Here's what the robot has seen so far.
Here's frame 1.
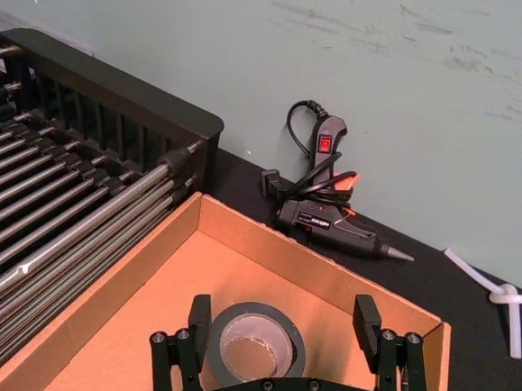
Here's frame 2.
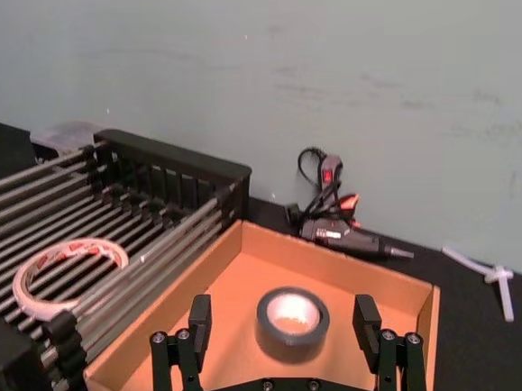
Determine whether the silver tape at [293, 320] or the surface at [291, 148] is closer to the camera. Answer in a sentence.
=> Of the silver tape at [293, 320] and the surface at [291, 148], the shallower in depth is the silver tape at [293, 320].
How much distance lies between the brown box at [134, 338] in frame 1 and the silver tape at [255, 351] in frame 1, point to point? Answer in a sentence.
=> As the crow flies, the brown box at [134, 338] in frame 1 to the silver tape at [255, 351] in frame 1 is 7.7 cm.
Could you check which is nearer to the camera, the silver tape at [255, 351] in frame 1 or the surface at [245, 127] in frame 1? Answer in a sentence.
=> Comparing the silver tape at [255, 351] in frame 1 with the surface at [245, 127] in frame 1, the nearer to the camera is the silver tape at [255, 351] in frame 1.
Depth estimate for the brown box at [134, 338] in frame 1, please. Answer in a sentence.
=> Looking through the camera, the brown box at [134, 338] in frame 1 is about 22.2 cm away.
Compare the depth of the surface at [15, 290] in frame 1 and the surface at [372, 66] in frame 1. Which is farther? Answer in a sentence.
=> Given the surface at [15, 290] in frame 1 and the surface at [372, 66] in frame 1, the farther one from the lens is the surface at [372, 66] in frame 1.
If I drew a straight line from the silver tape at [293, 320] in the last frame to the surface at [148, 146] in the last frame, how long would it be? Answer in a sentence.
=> The silver tape at [293, 320] in the last frame and the surface at [148, 146] in the last frame are 25.3 cm apart.
